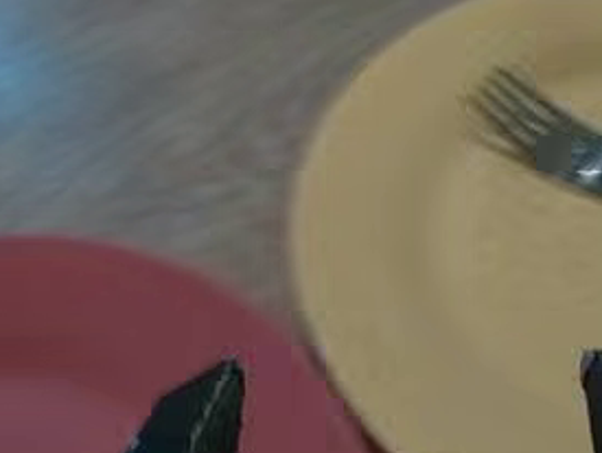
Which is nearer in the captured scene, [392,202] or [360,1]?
[392,202]

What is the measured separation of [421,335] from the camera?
21.0 cm

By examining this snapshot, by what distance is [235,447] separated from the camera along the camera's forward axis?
0.337ft

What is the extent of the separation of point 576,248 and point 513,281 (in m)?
0.02

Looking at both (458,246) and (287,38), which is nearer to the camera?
(458,246)

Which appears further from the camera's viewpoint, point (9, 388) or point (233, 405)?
point (9, 388)

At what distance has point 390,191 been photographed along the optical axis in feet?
0.78

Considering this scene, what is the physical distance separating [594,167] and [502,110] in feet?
0.11

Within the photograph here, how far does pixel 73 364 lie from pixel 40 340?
1.1 centimetres

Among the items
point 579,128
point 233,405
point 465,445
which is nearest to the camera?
point 233,405

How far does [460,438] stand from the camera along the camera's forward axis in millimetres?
188

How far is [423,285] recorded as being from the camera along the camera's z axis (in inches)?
8.76

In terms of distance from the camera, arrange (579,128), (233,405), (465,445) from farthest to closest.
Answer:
1. (579,128)
2. (465,445)
3. (233,405)

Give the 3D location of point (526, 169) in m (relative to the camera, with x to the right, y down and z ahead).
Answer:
(0.063, -0.016, 0.253)

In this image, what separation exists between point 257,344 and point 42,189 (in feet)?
0.36

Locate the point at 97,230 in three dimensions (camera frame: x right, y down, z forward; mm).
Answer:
(-59, 2, 264)

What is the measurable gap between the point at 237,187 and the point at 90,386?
0.08 m

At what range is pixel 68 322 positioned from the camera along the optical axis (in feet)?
0.74

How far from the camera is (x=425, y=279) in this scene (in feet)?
0.74

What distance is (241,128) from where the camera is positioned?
0.29 meters

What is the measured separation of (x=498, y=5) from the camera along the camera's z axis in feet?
0.91

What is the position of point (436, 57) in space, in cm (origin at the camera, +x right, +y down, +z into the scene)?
(4.0, -4.9, 26.8)

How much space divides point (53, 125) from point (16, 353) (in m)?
0.10
